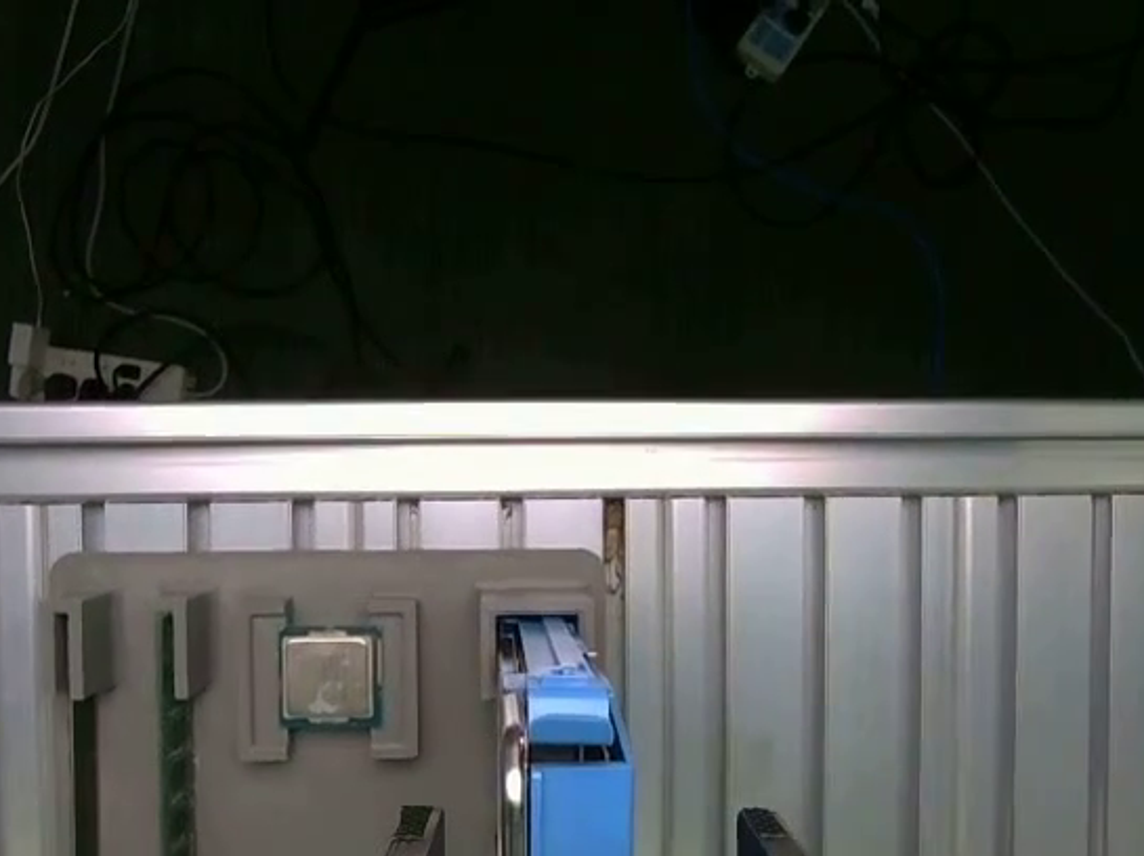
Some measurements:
Is it true that the part of the grey holder plate at (143, 586) is anywhere but the left half of the image?
Answer:
no
Assuming the disk and the processor chip at (328, 680) were identical in real size, which would cover more pixels, the processor chip at (328, 680) or the disk?
Answer:
the disk
Would `dist(the disk) > dist(the processor chip at (328, 680))` evaluate to true, with dist measured from the camera?
Answer:
no
With the camera turned upside down around its lens axis, which side of the disk would the processor chip at (328, 680) be on, right or left?
Answer:
right
Once the image is turned upside down by a half-turn rotation, is the processor chip at (328, 680) on the left or right of the disk?
Answer:
right
Which side edge, right or left, would the grey holder plate at (143, 586) leave the frame through if it took the longest horizontal path out?
Answer:
right
